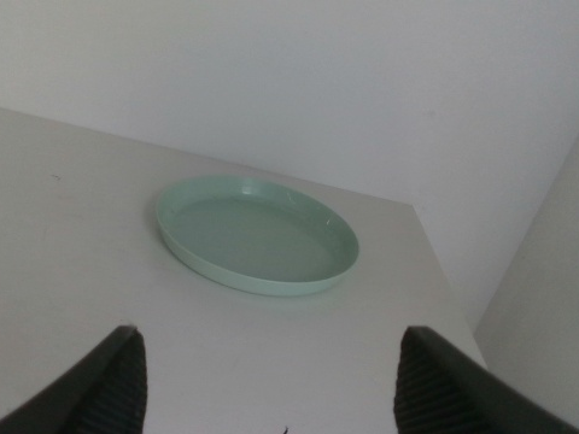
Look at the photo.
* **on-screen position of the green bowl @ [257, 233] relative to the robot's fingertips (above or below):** above
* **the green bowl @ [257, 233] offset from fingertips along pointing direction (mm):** 377
